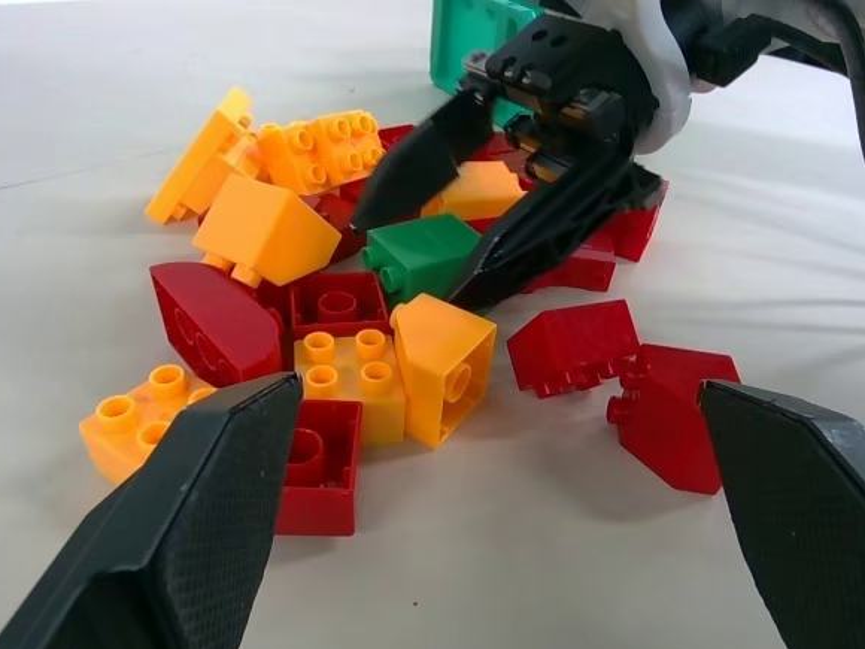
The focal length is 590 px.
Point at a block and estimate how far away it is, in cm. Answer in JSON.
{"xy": [430, 257], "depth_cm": 19.7}
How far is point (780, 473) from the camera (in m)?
0.079
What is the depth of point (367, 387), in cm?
16.0
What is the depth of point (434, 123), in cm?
22.2
